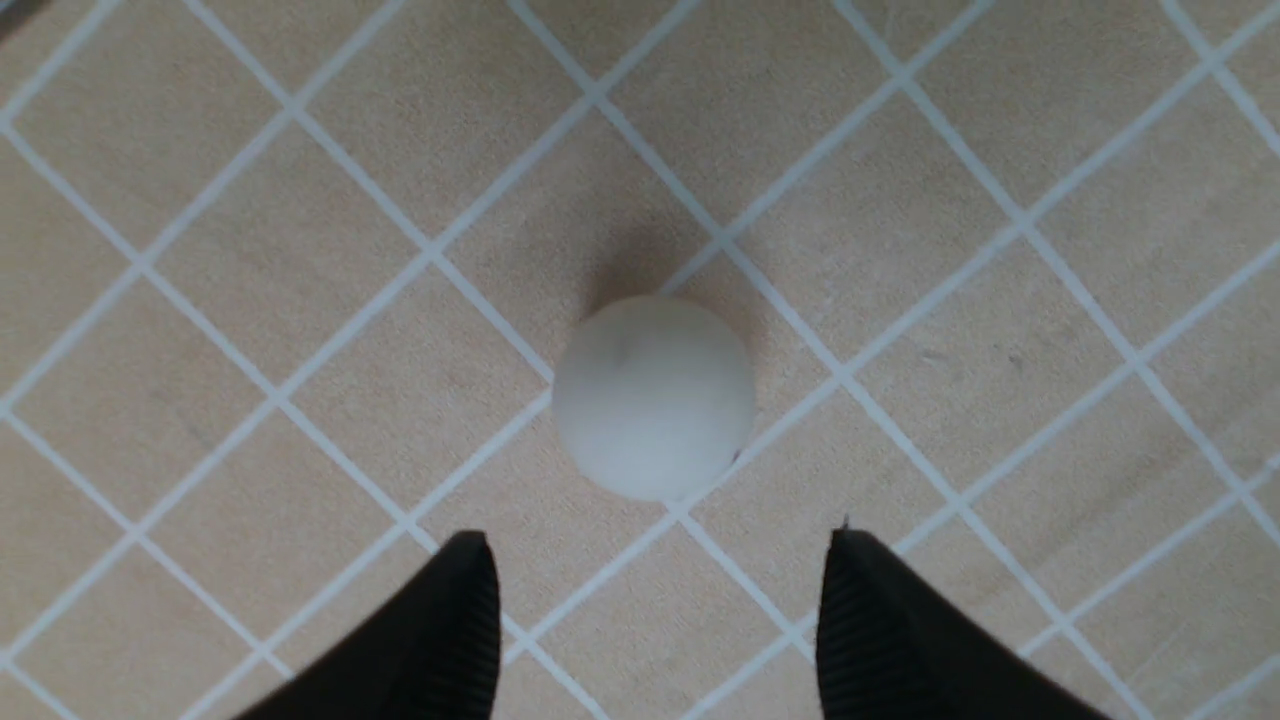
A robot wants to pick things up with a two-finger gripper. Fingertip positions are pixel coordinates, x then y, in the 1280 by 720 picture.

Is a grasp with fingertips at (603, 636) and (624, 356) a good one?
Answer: No

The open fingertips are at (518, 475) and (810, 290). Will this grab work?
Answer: Yes

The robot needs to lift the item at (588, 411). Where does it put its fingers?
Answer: [[507, 376], [798, 385]]

